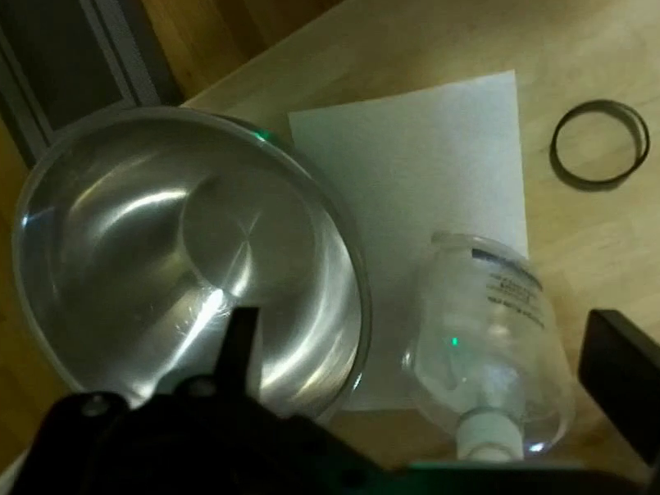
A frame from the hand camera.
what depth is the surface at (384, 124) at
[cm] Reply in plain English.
Maybe 46.9 centimeters.
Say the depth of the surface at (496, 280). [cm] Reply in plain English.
The camera is 40.6 centimeters from the surface at (496, 280).
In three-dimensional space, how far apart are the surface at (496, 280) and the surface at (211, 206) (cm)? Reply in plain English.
Around 25.2 centimeters, point to point.
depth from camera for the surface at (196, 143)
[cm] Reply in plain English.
44.8 centimeters.
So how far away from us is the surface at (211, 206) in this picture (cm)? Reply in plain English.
I'd say 52.5 centimeters.
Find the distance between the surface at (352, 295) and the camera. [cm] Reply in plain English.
The depth is 43.1 centimeters.
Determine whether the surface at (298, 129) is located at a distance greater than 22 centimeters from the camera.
Yes.
